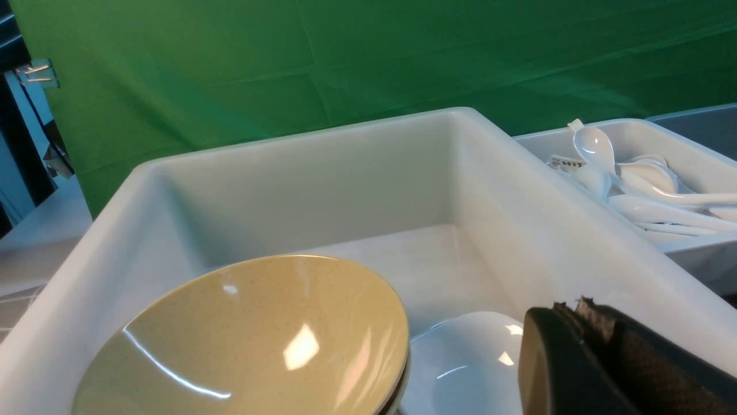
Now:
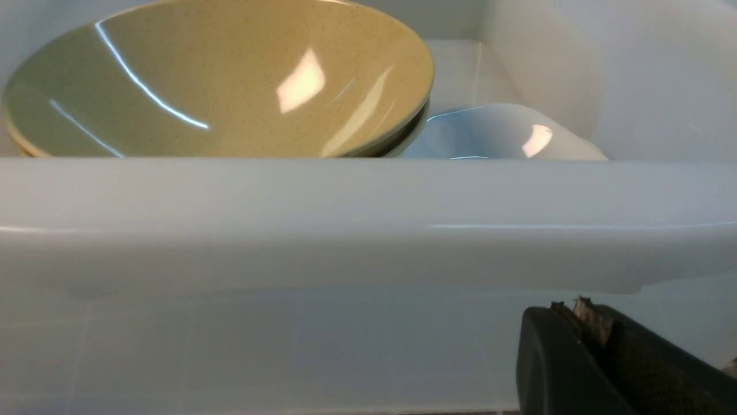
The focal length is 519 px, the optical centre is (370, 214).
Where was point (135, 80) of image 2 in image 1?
[163, 371]
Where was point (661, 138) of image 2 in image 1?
hidden
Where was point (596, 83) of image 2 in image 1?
[551, 283]
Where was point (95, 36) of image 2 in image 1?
[126, 340]
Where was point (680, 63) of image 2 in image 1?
[606, 283]
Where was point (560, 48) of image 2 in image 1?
[517, 244]
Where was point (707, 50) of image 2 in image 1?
[622, 278]
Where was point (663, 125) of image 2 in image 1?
hidden
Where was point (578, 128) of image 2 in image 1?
hidden
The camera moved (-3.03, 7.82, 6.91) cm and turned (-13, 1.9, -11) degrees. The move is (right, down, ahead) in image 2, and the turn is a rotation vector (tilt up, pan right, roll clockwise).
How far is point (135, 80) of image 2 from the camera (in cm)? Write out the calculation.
Same point in image 1: (163, 371)
Lens distortion: small
With the camera's turn undone = (163, 371) rotated by (13, -1.9, 11) degrees = (135, 208)
Parallax in y = 208 - 80 = 128 px
Pixels from centre = 208 - 214 = -6 px
Depth = (focal length * move down - pixels from centre * move ahead) / parallax = (519 * 7.82 - (-6) * 6.91) / 128 = (4058.58 - (-41.46)) / 128 = 4100.04 / 128 = 32.0 cm
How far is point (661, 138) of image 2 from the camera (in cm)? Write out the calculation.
Same point in image 1: hidden, so can't triangulate
Estimated depth ~ 30.5 cm
